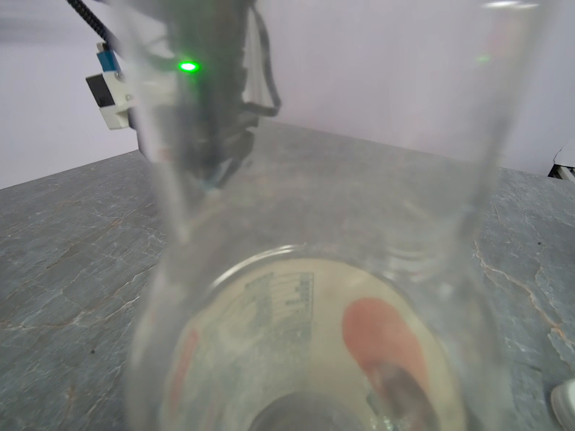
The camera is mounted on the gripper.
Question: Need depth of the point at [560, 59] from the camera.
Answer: 36.2 cm.

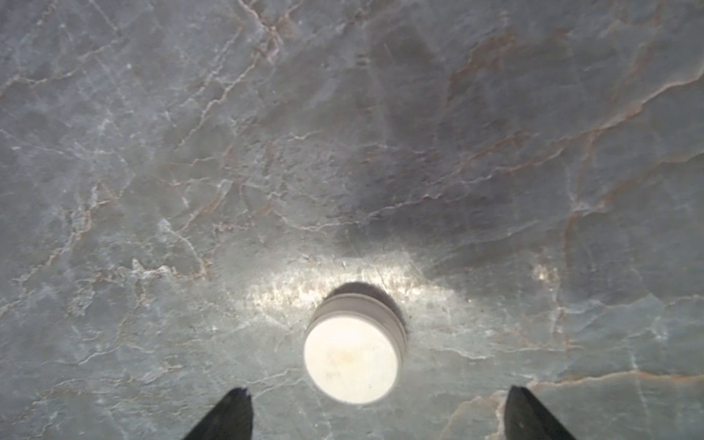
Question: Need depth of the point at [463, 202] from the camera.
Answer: 11.6 cm.

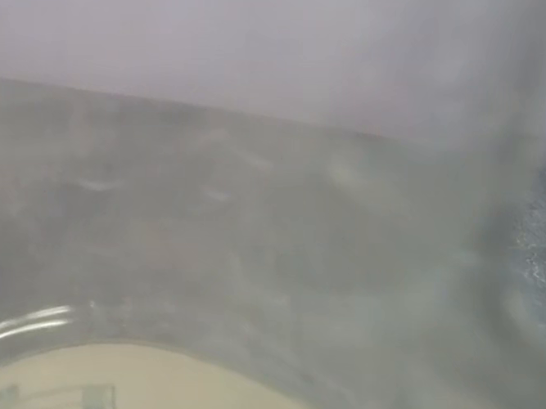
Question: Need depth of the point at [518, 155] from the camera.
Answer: 59.1 cm.

